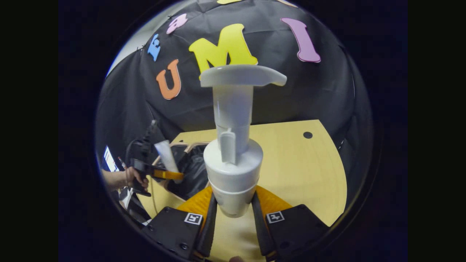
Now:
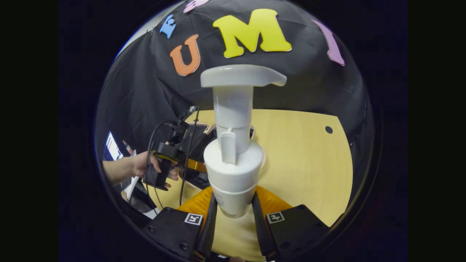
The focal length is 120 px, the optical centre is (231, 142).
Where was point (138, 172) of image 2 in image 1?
[130, 183]
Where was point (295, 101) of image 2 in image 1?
[271, 113]
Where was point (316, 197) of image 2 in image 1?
hidden
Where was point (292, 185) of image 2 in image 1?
hidden
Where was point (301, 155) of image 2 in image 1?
[277, 165]
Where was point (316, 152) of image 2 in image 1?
[292, 160]
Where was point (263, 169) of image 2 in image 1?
hidden
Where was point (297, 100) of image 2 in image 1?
[274, 113]
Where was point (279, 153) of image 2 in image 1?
hidden
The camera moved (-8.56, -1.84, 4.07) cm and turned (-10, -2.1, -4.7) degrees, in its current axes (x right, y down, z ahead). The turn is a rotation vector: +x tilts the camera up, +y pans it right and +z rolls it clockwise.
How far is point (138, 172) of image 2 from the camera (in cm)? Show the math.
Same point in image 1: (130, 183)
Lens distortion: too large to triangulate
Depth ≈ 22.5 cm
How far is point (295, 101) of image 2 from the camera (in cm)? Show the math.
Same point in image 1: (271, 113)
Lens distortion: too large to triangulate
Depth ≈ 59.7 cm
